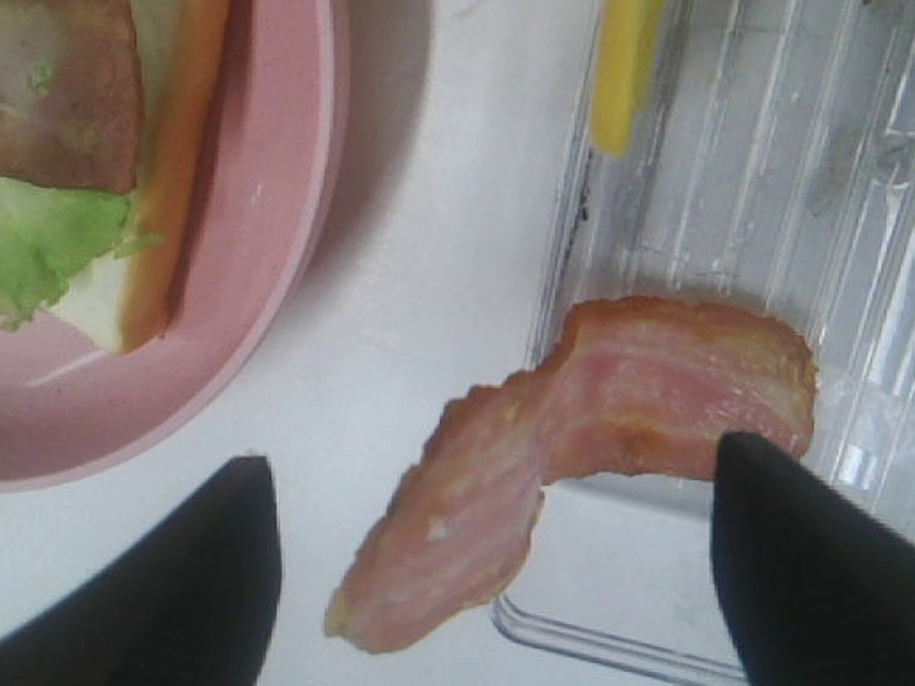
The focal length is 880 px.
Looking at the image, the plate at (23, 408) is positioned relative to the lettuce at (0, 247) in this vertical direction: down.
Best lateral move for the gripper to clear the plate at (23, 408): right.
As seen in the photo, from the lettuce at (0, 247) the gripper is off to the right.
